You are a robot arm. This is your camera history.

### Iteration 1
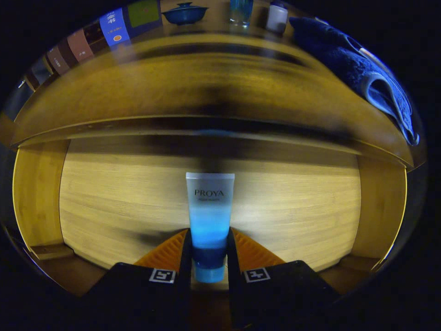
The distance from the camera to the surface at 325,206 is 14.1cm.
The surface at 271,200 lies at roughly 13.4cm from the camera.
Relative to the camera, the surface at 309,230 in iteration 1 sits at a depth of 13.8cm.

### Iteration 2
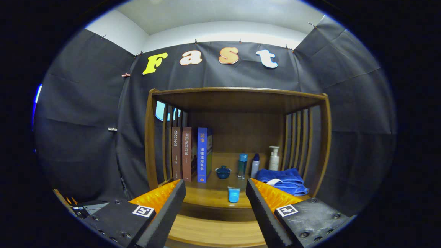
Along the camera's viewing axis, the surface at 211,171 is 61.8cm out.
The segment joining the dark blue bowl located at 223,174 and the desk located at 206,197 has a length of 17.2cm.
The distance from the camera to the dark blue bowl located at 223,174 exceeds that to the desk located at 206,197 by 16.1cm.

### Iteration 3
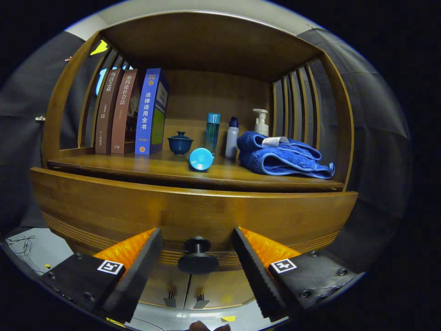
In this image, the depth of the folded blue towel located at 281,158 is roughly 22.4cm.
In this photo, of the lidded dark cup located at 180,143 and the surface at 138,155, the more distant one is the lidded dark cup located at 180,143.
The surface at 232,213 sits 14.0cm from the camera.
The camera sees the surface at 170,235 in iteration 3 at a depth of 13.3cm.
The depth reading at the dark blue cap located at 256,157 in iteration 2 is 53.3cm.
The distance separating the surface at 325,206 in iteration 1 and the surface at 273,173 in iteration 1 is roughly 8.9cm.
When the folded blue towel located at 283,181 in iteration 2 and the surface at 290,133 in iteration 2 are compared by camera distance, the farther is the surface at 290,133 in iteration 2.
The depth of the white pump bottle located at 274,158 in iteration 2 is 51.3cm.
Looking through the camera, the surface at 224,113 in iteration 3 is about 49.2cm away.
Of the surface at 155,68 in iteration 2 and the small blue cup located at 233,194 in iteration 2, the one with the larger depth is the surface at 155,68 in iteration 2.
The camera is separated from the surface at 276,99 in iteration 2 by 35.0cm.
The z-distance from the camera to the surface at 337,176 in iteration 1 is 14.2cm.
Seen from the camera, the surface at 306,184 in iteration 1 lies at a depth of 14.1cm.
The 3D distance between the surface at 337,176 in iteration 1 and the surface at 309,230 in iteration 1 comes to 8.1cm.
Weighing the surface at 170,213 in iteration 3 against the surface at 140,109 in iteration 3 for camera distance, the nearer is the surface at 170,213 in iteration 3.
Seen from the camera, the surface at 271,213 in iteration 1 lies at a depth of 13.4cm.
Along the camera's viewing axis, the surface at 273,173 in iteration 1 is 13.5cm out.
